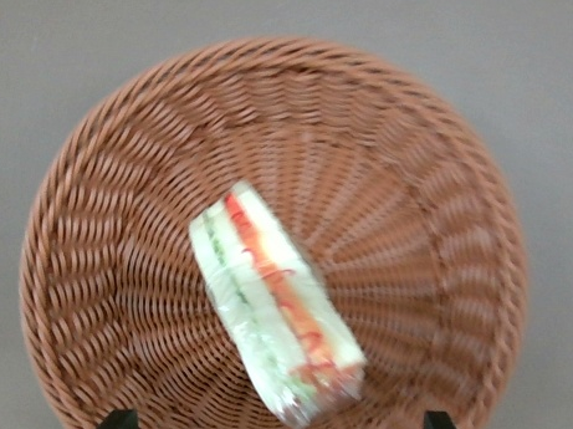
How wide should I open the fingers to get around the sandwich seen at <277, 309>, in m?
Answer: 0.052 m
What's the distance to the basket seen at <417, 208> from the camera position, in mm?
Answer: 315 mm
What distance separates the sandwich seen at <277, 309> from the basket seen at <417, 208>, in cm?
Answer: 13.3 cm
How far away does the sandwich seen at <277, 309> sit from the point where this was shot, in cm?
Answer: 22.9 cm
